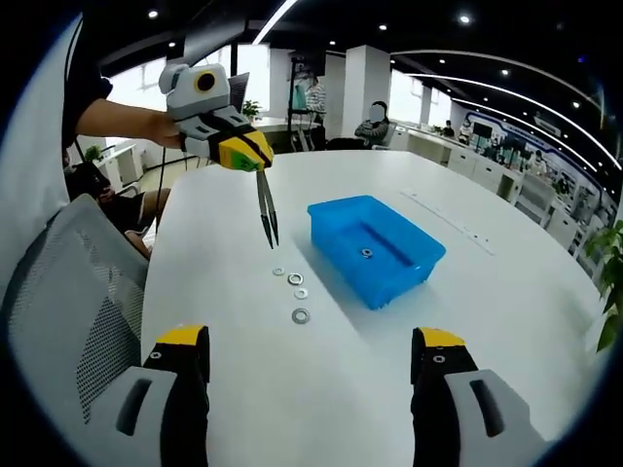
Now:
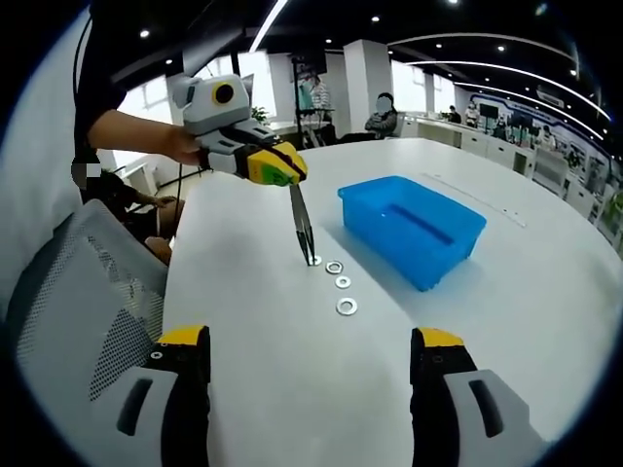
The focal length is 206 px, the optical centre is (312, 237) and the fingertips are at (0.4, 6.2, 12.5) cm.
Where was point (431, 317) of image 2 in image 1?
[379, 334]
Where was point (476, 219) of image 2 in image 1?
[436, 247]
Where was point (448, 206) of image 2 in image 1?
[411, 231]
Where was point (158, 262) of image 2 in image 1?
[139, 256]
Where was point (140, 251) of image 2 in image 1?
[123, 245]
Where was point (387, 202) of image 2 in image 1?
[355, 221]
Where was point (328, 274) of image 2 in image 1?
[289, 284]
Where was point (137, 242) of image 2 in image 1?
[121, 236]
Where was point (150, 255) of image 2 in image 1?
[132, 249]
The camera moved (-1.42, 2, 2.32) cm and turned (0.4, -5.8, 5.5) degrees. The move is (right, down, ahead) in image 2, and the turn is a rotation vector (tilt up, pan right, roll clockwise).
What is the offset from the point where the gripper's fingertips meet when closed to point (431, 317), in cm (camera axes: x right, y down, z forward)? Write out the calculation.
Match in image 1: (379, 334)
Lens distortion: too large to triangulate
Depth by eye ~ 15.3 cm
Right of the camera ~ 10.7 cm
Down from the camera ~ 7.2 cm
Offset = (right, down, depth) - fingertips = (10.7, 7.2, 15.3) - (0.4, 6.2, 12.5) = (10.3, 1.0, 2.8) cm
Would the fingertips close on that exact spot? no
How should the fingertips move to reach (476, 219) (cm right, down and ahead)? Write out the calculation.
Match in image 1: (436, 247)
Lens distortion: too large to triangulate
Depth by eye ~ 18.8 cm
Right of the camera ~ 19.6 cm
Down from the camera ~ -2.2 cm
Offset = (right, down, depth) - fingertips = (19.6, -2.2, 18.8) - (0.4, 6.2, 12.5) = (19.2, -8.4, 6.3) cm
Would the fingertips close on that exact spot? no
